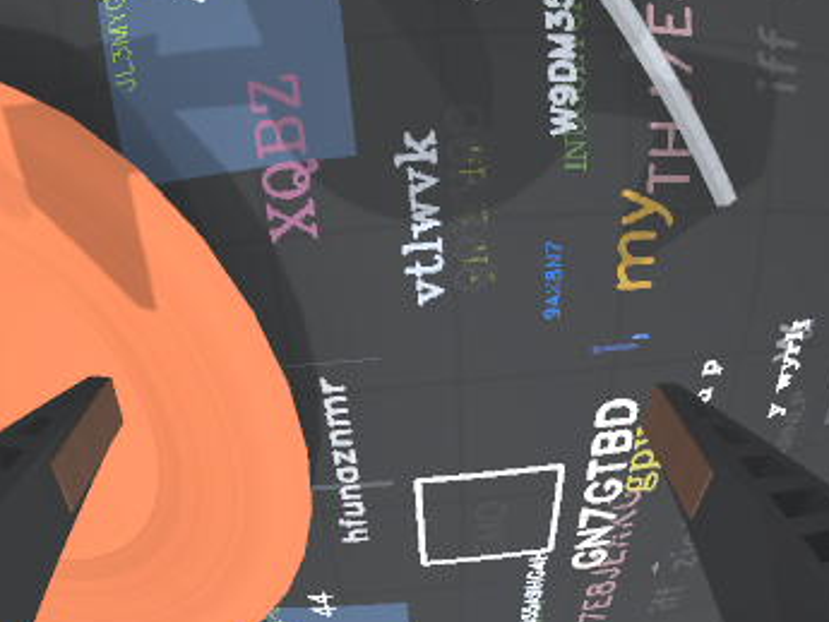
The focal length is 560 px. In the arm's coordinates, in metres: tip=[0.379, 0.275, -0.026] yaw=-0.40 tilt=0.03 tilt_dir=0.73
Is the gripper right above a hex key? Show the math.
Hex key: at (623, 18)
Where the gripper would land: (381, 317)
Offset right in the picture ~ 0.048 m
Offset up in the picture ~ 0.070 m
Picture right, in the arm's axes = (cos(yaw), sin(yaw)) = (cos(-0.40), sin(-0.40)) = (0.921, -0.389)
Picture up, in the arm's axes = (-sin(yaw), cos(yaw)) = (0.389, 0.921)
Move = offset right * picture right + offset up * picture up = 0.048 * (0.921, -0.389) + 0.070 * (0.389, 0.921) = (0.071, 0.046) m
Goal = tip + move = (0.379, 0.275) + (0.071, 0.046) = (0.450, 0.321) m
Distance to move = sqrt(0.071**2 + 0.046**2) = 0.085 m
Lined up (within 0.02 m)? 0.085 >= 0.02, so no
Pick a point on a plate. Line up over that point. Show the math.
Plate: at (8, 298)
Where the gripper would land: (381, 317)
Offset right in the picture ~ -0.096 m
Offset up in the picture ~ 0.008 m
Picture right, in the arm's axes = (cos(yaw), sin(yaw)) = (cos(-0.40), sin(-0.40)) = (0.921, -0.389)
Picture up, in the arm's axes = (-sin(yaw), cos(yaw)) = (0.389, 0.921)
Move = offset right * picture right + offset up * picture up = -0.096 * (0.921, -0.389) + 0.008 * (0.389, 0.921) = (-0.085, 0.045) m
Goal = tip + move = (0.379, 0.275) + (-0.085, 0.045) = (0.294, 0.320) m
Distance to move = sqrt((-0.085)**2 + 0.045**2) = 0.096 m
Lined up before the move (within 0.02 m)? 0.096 >= 0.02, so no
